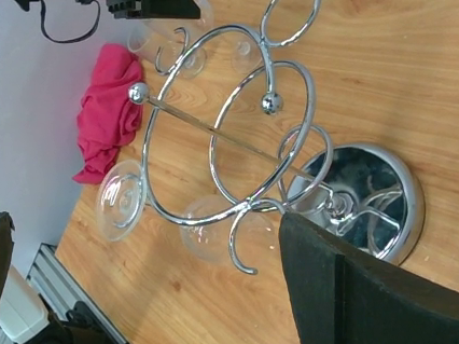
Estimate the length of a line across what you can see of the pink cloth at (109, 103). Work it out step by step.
Real size ≈ 24.8 cm
Opposite edges: (105, 173), (114, 44)
Size in pixels = √((114 - 105)² + (173 - 44)²) = 129 px
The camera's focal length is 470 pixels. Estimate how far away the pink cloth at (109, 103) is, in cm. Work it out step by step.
Depth = focal length × real size / size in pixels = 470 × 24.8 / 129 = 90.4 cm
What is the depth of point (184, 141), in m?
0.724
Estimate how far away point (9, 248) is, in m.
0.146
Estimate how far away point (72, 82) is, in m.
0.908
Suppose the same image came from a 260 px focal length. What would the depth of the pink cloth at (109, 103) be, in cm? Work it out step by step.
Depth = focal length × real size / size in pixels = 260 × 24.8 / 129 = 50.0 cm
